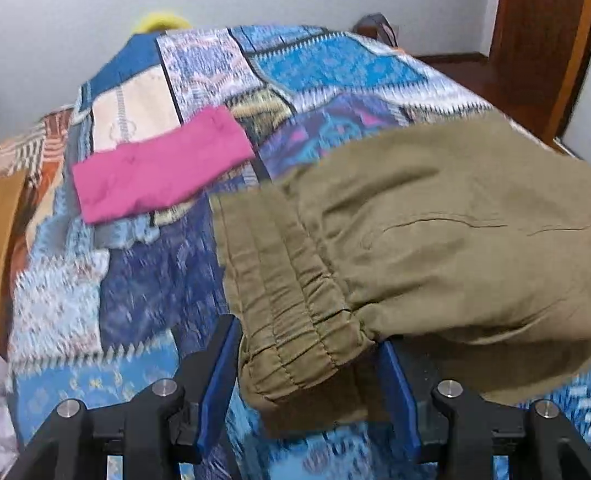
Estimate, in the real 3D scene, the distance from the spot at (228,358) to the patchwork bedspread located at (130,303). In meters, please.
0.245 m
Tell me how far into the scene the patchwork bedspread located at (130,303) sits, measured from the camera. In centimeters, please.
29.4 cm
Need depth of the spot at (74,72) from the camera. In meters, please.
1.121 m
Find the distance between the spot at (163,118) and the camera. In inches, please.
21.5 in
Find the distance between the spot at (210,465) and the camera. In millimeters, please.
161 mm
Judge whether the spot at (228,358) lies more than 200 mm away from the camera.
nope
